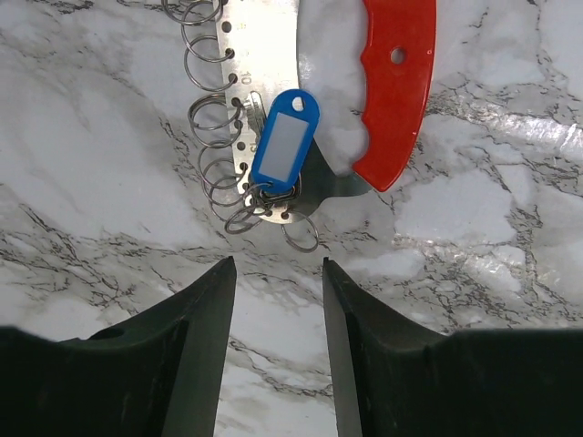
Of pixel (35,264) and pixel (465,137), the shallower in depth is pixel (465,137).
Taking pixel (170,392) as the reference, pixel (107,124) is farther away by 10.8 cm.
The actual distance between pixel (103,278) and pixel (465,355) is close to 22.9 cm.
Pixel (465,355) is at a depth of 3.2 cm.
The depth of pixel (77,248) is 21.0 cm.
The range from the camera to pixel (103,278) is 21.7 cm.
